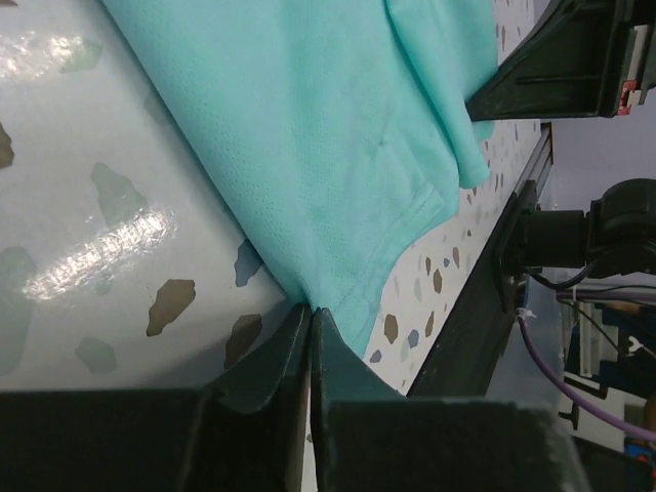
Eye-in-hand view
if the hand moves 4 centimetres straight ahead, does it still fall short of the cloth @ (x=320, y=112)
Reply YES or NO. YES
What lateral offset do the fingertips have to make up to be aligned with the cloth? right: 0.3 centimetres
